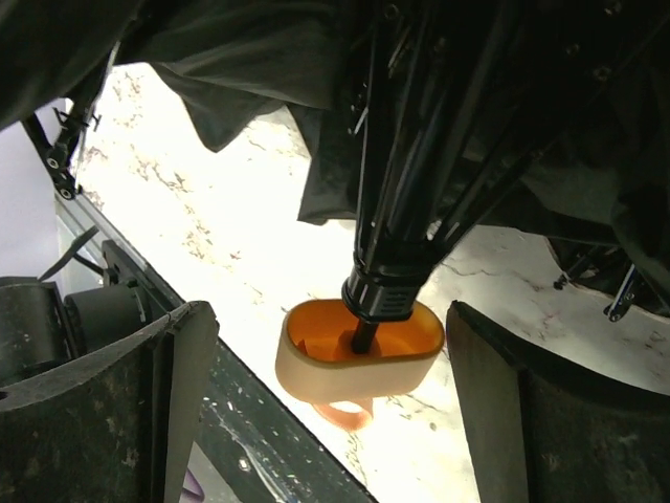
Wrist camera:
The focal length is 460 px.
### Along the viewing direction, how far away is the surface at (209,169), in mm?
roughly 316mm

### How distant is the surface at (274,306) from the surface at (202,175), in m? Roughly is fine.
roughly 0.11m

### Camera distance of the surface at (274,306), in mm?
roughly 288mm

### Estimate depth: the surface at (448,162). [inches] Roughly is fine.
roughly 4in

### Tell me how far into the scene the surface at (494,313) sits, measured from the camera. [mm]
roughly 178mm

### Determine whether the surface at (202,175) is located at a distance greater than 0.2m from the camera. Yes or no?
yes

